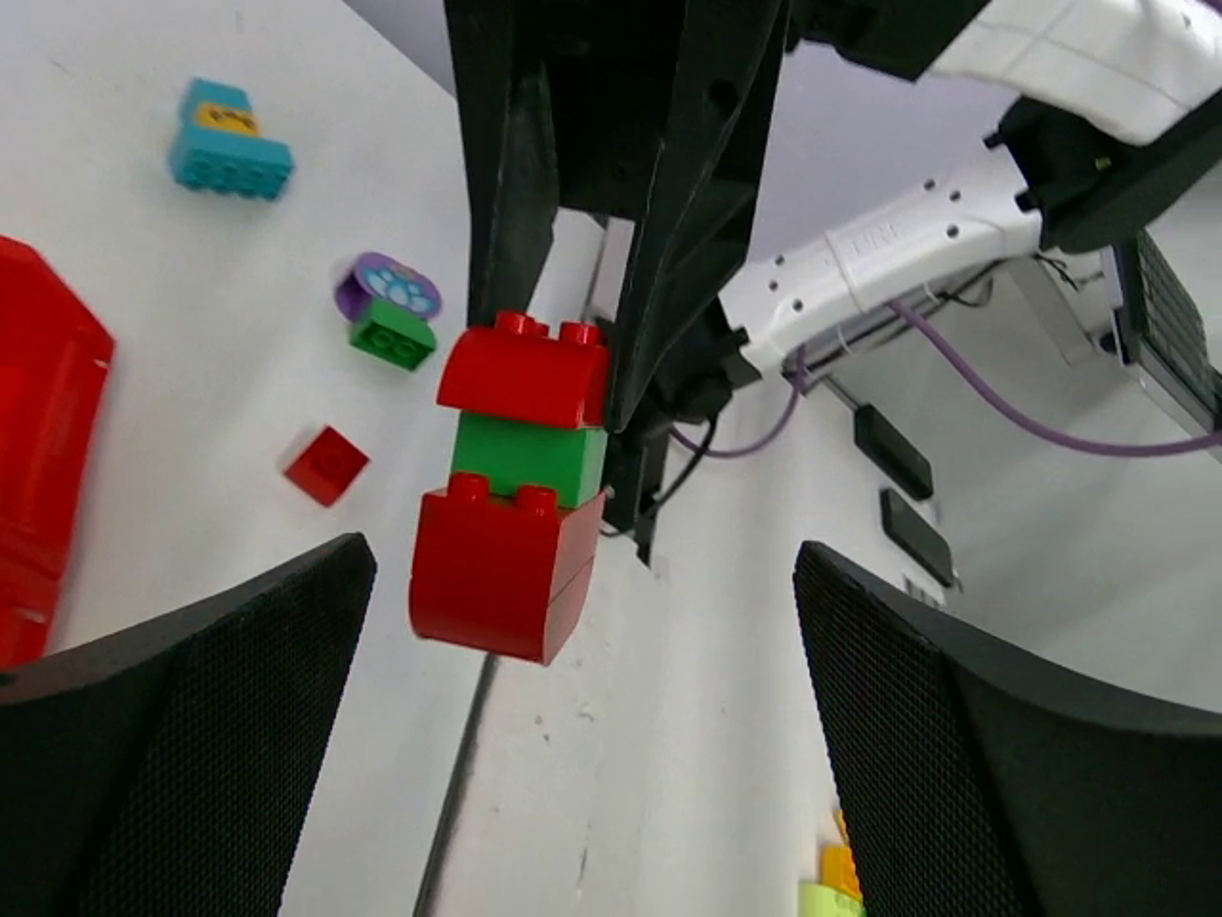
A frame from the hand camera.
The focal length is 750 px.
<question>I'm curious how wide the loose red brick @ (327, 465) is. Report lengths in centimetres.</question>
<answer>3.4 cm</answer>
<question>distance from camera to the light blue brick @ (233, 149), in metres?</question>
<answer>0.444 m</answer>
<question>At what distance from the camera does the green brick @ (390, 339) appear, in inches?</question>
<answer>18.8 in</answer>
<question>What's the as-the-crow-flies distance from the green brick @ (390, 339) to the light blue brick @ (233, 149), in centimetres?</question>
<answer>14.2 cm</answer>
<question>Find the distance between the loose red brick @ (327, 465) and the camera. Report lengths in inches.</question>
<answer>16.3 in</answer>
